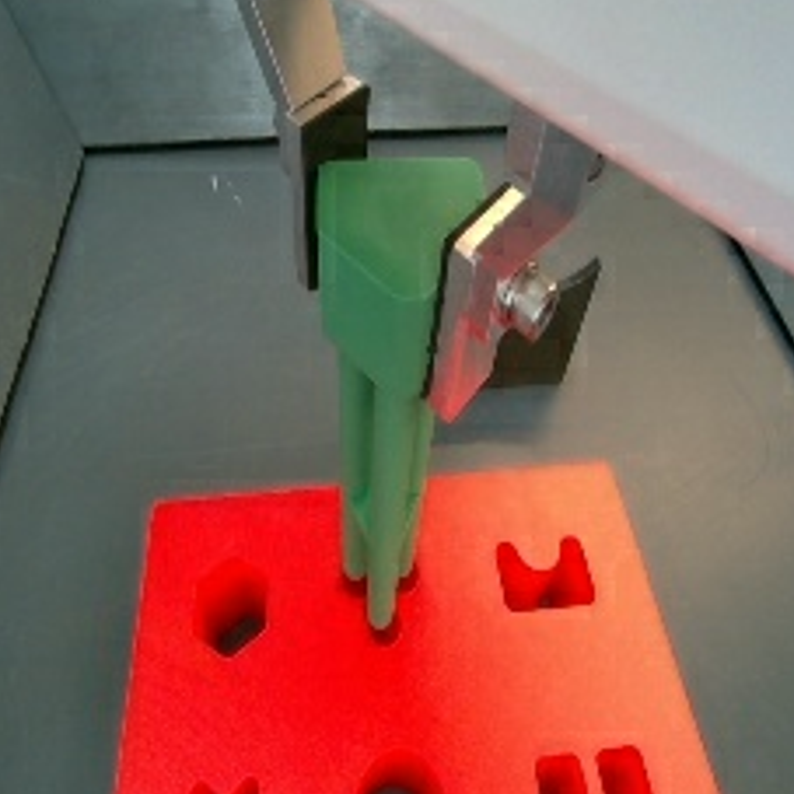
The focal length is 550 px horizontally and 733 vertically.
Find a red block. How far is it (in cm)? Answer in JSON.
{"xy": [543, 718], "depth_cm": 21.8}
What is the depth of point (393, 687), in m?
0.224
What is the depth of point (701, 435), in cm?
34.5
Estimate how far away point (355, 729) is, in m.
0.216
